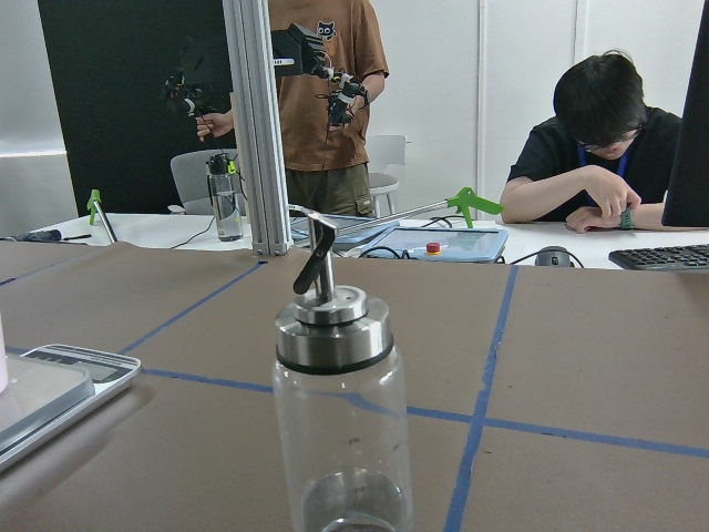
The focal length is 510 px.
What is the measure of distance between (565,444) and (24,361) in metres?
0.48

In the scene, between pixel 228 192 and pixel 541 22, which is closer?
pixel 228 192

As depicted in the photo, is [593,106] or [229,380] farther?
[593,106]

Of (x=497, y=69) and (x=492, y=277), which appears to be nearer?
(x=492, y=277)

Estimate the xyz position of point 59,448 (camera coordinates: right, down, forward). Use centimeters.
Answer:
(-24.0, 14.9, 41.3)

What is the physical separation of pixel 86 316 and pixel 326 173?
132.0 centimetres

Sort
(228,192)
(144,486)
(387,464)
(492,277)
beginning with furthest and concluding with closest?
1. (228,192)
2. (492,277)
3. (144,486)
4. (387,464)

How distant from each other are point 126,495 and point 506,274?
554 mm

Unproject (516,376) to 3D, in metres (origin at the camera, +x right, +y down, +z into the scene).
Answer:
(0.150, 0.104, 0.477)

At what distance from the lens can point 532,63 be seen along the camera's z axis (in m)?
2.36

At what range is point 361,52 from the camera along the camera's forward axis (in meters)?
1.91

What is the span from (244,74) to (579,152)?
945 millimetres

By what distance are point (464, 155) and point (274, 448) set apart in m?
2.37

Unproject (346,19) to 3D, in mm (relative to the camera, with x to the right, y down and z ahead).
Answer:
(-35, -887, 1855)

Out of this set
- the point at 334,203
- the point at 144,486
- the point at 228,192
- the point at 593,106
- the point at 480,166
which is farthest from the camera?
the point at 480,166

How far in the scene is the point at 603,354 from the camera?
1.655 feet

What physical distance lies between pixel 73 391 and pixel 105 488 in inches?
4.09

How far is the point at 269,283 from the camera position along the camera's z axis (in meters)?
0.76

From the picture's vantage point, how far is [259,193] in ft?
2.77

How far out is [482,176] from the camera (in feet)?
8.49

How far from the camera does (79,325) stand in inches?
25.87

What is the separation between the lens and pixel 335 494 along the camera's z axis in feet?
0.73

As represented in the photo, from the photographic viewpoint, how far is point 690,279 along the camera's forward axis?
669mm
